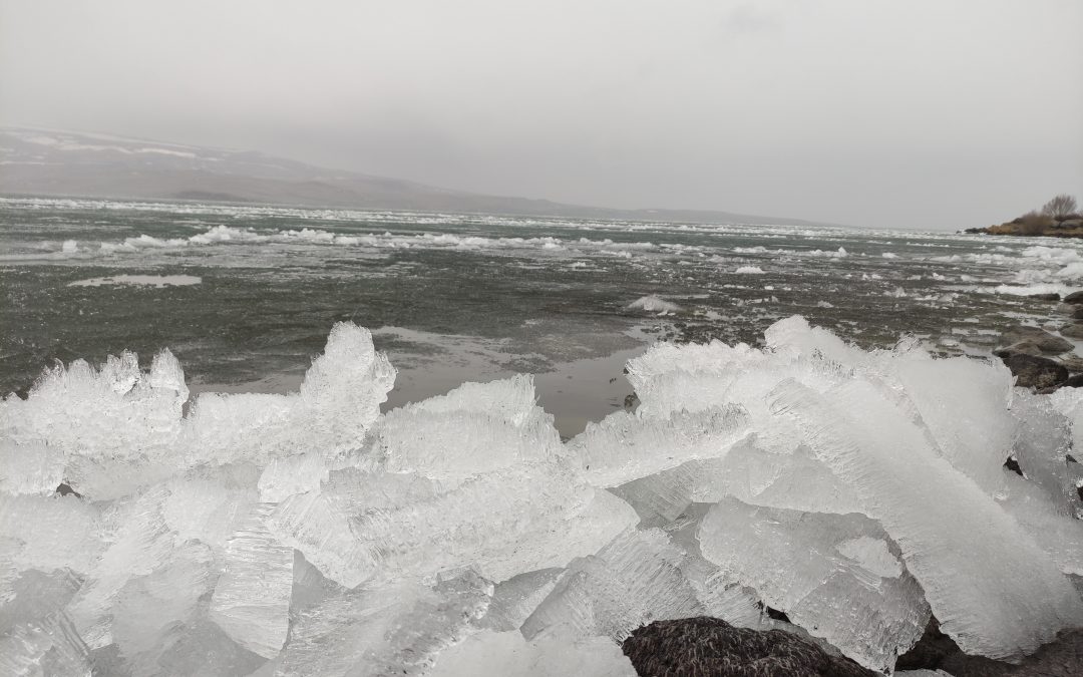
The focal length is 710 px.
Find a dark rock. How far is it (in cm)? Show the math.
Location: (1034, 370)
Edge pixels: (1001, 359), (1067, 379)
Size in the image = sqrt((1067 - 1001)**2 + (379 - 359)**2) = 69 px
Physical size ~ 35.3 cm
Depth = focal length * physical size / size in the image = 710 * 35.3 / 69 = 363.2 cm
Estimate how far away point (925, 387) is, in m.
1.906
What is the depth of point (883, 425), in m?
1.662
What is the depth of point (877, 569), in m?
1.568
